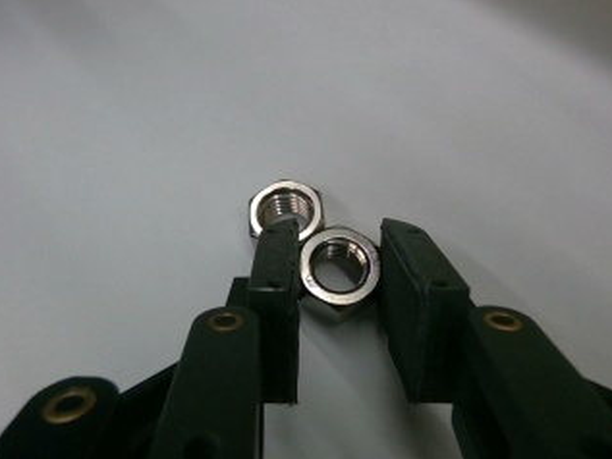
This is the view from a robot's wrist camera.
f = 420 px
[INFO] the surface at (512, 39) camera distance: 153 mm
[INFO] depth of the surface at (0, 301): 117 mm
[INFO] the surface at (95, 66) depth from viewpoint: 163 mm
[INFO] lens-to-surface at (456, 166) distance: 128 mm
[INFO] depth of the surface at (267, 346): 74 mm
